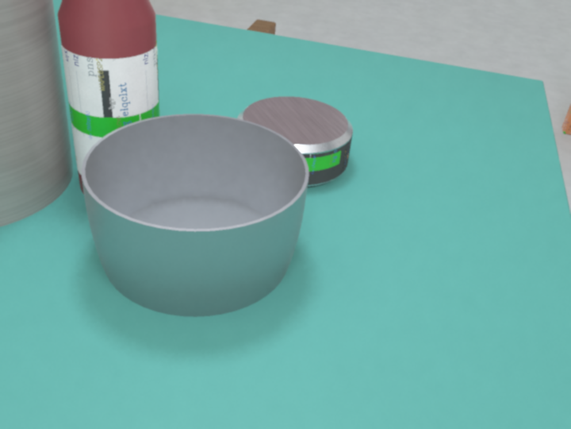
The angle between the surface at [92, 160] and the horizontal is 88°.
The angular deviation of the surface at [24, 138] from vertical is 1°.
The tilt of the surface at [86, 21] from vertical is 24°.
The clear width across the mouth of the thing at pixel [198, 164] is 118mm.
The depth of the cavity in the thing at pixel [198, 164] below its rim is 58mm.
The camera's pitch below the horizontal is 35°.
